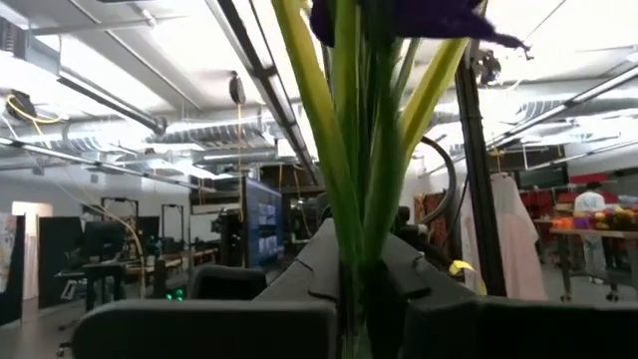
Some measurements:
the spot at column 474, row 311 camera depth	3.9 cm.
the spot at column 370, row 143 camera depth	7.8 cm.
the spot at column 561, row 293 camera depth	429.5 cm.
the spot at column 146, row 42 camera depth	303.6 cm.
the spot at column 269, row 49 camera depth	195.5 cm.
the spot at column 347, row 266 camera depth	7.6 cm.
